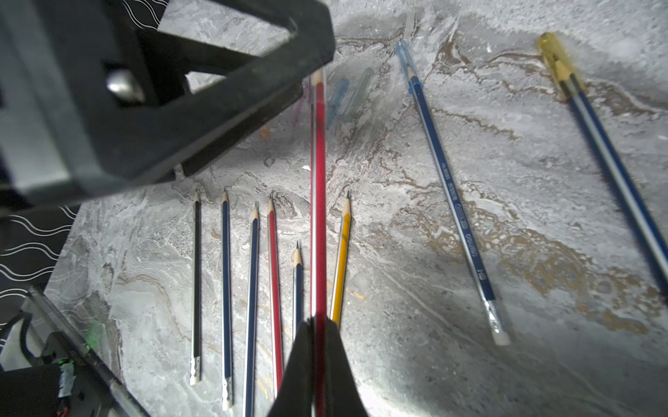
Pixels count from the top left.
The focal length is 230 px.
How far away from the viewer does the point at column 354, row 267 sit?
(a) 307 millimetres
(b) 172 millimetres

(b)

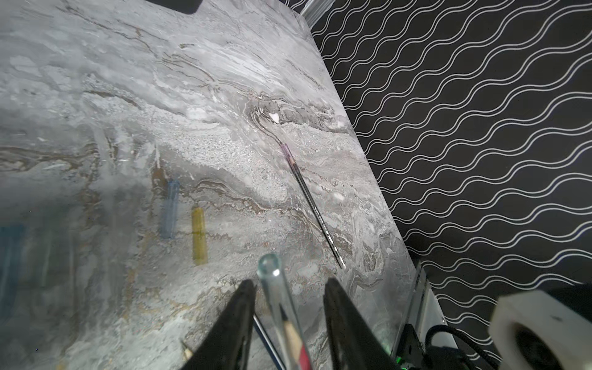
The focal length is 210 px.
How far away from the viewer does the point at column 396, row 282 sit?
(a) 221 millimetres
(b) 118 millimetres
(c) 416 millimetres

(c)

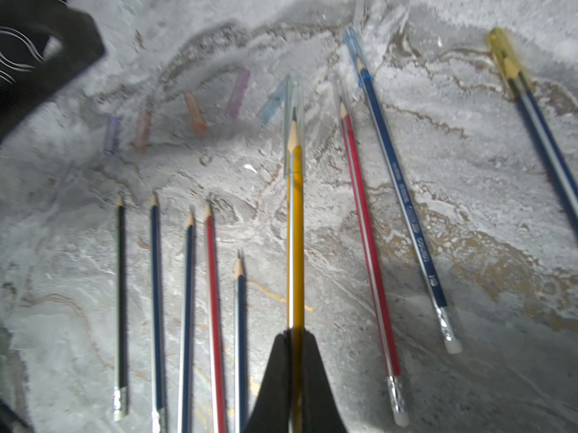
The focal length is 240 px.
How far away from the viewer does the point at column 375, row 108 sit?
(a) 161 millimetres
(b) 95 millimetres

(a)

